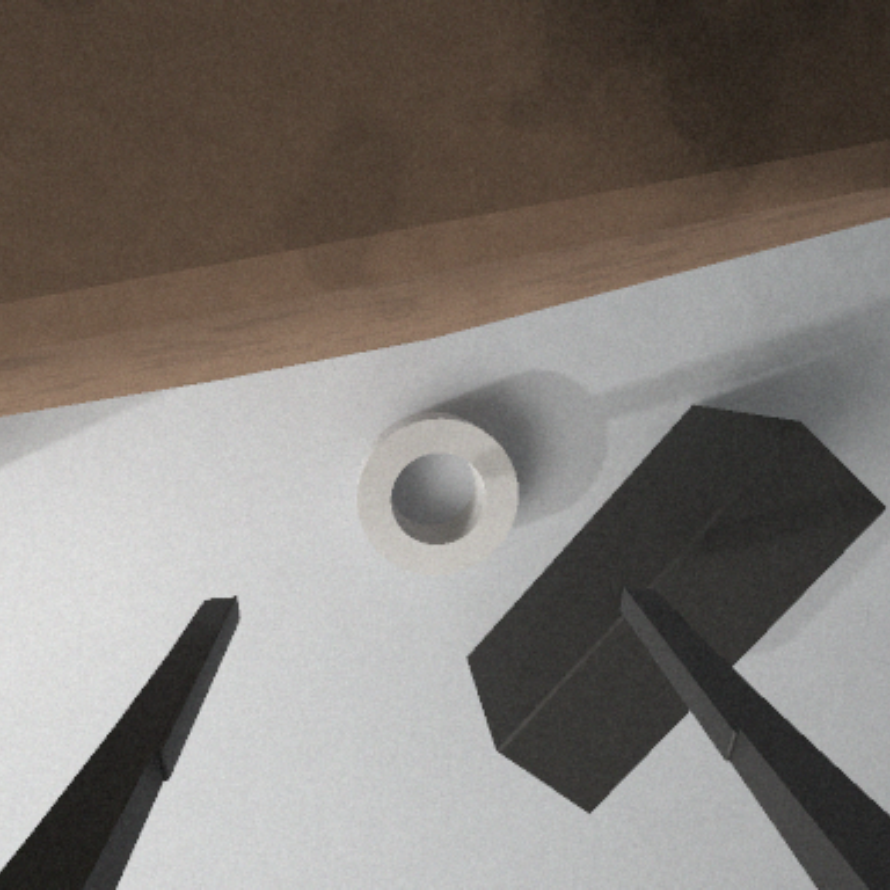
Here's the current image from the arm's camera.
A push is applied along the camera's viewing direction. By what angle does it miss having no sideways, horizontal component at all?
14 degrees
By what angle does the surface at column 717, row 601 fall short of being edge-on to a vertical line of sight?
90 degrees
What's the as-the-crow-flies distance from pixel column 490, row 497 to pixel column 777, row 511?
8.2 centimeters
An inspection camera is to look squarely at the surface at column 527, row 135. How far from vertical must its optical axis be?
0 degrees
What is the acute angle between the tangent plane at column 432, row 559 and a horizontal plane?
0 degrees
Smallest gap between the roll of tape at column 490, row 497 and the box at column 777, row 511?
3.0 centimeters
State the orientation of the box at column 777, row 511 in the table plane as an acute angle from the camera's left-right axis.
50 degrees
